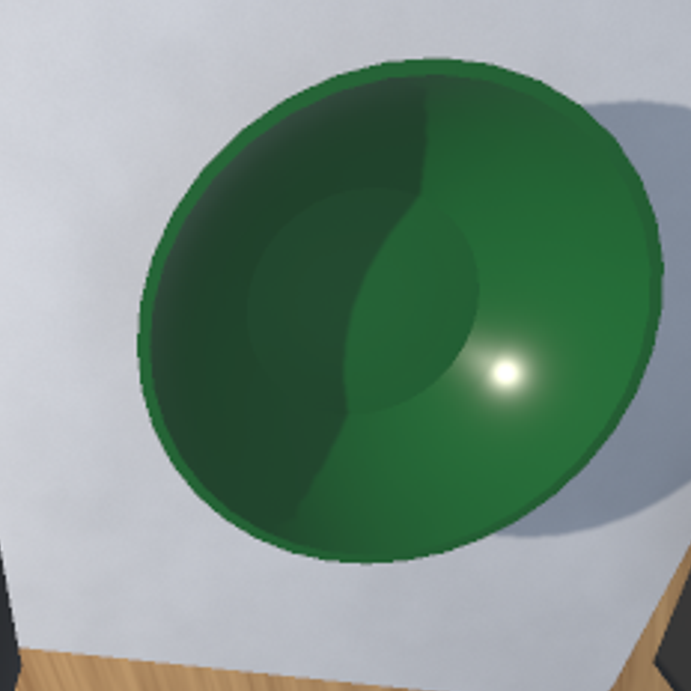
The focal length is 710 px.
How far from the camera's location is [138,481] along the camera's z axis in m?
0.212

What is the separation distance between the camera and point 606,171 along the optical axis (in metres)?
0.174

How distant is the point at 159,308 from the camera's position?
0.529 ft

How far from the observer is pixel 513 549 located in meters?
0.251

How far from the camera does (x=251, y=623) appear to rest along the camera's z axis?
239 millimetres

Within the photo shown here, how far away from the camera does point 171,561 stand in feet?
0.735
